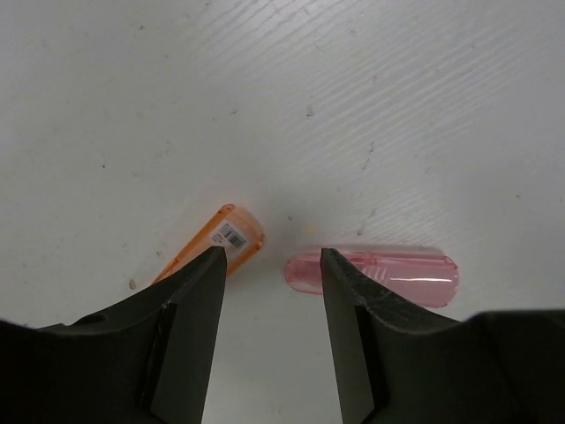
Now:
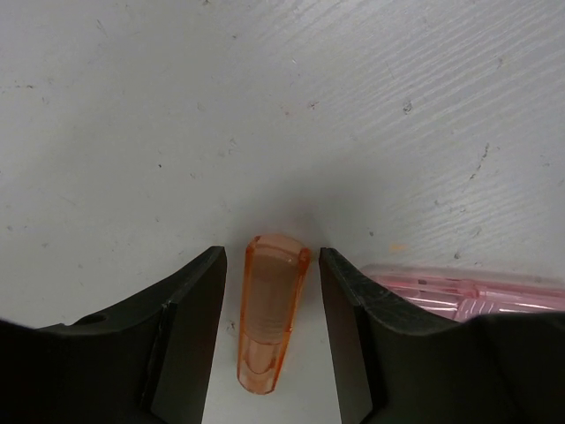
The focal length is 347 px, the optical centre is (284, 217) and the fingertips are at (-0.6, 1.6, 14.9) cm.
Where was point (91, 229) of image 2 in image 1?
[36, 227]
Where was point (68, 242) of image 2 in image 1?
[12, 242]
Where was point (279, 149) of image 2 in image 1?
[209, 149]
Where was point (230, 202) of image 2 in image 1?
[169, 197]
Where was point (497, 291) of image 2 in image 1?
[390, 258]
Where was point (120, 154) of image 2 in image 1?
[65, 156]
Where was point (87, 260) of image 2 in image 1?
[32, 258]
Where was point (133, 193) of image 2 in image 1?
[78, 192]
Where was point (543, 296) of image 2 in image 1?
[425, 261]
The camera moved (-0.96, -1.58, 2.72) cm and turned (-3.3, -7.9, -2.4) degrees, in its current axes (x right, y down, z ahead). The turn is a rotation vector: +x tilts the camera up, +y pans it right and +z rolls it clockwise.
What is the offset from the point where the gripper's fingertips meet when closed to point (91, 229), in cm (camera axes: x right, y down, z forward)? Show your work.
Match in image 1: (36, 227)
Lens distortion: small
With the camera's turn undone = (36, 227) rotated by (3.3, 7.9, 2.4) degrees = (102, 198)
Shift in y = 198 − 229 = -31 px
Pixels from centre = 198 − 217 = -19 px
Depth = (focal length × move down − pixels from centre × move ahead) / shift = (347 × (-1.58) − (-19) × 2.72) / (-31) = (-548.26 − (-51.68)) / (-31) = -496.58 / (-31) = 16.0 cm
Right of the camera = (x − centre x) × depth / focal length = (91 − 284) × 16.0 / 347 = -8.9 cm
Down from the camera = (y − centre y) × depth / focal length = (229 − 217) × 16.0 / 347 = 0.6 cm
Offset = (right, down, depth) − fingertips = (-8.9, 0.6, 16.0) − (-0.6, 1.6, 14.9) = (-8.3, -1.0, 1.1) cm
If I closed now, would that point be between the fingertips? no
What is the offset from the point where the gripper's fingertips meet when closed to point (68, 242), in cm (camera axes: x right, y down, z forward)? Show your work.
Match in image 1: (12, 242)
Lens distortion: small
With the camera's turn undone = (12, 242) rotated by (3.3, 7.9, 2.4) degrees = (82, 211)
Shift in y = 211 − 242 = -31 px
Pixels from centre = 211 − 217 = -6 px
Depth = (focal length × move down − pixels from centre × move ahead) / shift = (347 × (-1.58) − (-6) × 2.72) / (-31) = (-548.26 − (-16.32)) / (-31) = -531.94 / (-31) = 17.2 cm
Right of the camera ≈ -10.9 cm
Down from the camera ≈ 1.3 cm
Offset = (right, down, depth) − fingertips = (-10.9, 1.3, 17.2) − (-0.6, 1.6, 14.9) = (-10.3, -0.3, 2.3) cm
If I closed now, would that point be between the fingertips? no
